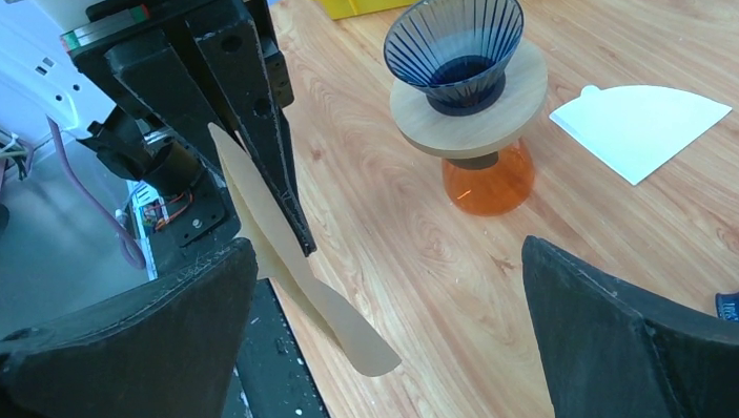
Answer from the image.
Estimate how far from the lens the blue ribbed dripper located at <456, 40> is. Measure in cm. ~33.0cm
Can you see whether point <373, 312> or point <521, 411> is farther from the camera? point <373, 312>
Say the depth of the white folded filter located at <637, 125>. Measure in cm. ~42.0cm
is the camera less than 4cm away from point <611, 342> no
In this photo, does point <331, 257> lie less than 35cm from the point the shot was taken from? no
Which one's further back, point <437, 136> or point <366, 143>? point <366, 143>
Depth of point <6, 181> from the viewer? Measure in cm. ~76.9cm
